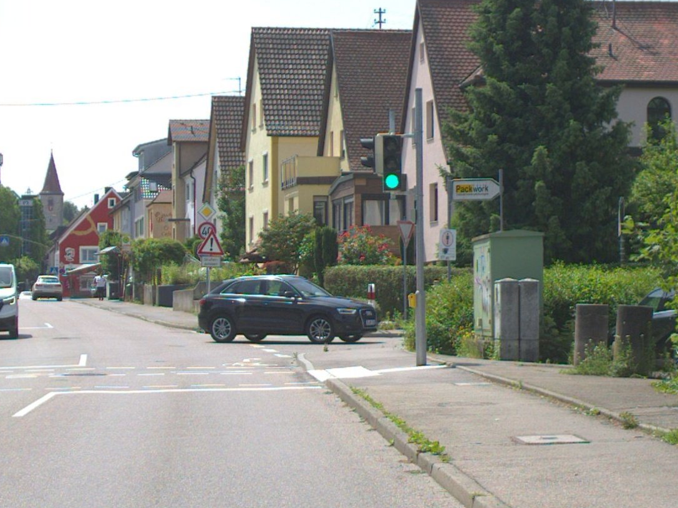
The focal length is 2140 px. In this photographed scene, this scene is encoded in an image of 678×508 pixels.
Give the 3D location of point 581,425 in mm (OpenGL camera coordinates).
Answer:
(2133, -1499, -18856)

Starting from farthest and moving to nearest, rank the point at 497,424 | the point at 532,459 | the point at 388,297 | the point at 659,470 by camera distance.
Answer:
the point at 388,297 → the point at 497,424 → the point at 532,459 → the point at 659,470

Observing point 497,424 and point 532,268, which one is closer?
point 497,424

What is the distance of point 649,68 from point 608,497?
59.4 meters

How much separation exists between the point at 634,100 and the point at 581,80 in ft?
4.99

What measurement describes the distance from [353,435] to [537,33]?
40.1m

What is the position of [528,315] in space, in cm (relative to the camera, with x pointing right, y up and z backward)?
(313, -102, -3549)

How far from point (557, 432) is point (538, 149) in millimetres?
40158

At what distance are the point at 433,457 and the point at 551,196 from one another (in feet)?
138

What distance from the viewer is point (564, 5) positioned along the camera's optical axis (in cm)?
5851

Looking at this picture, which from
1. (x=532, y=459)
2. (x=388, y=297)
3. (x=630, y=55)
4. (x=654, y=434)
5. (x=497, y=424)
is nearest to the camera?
(x=532, y=459)

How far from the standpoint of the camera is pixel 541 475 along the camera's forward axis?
14.5 m

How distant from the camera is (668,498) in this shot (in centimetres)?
1289

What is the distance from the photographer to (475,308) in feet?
132

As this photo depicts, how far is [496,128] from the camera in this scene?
58319mm

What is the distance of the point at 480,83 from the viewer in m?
71.8

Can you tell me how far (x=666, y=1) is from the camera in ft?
248

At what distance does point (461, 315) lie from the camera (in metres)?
40.2

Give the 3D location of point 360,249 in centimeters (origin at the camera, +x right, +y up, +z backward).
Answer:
(69, 14, -6741)

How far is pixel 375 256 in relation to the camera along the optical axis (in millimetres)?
66741

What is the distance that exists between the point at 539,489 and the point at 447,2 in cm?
6130

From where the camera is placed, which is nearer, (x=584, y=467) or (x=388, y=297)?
(x=584, y=467)

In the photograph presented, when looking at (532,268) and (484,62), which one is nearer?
(532,268)
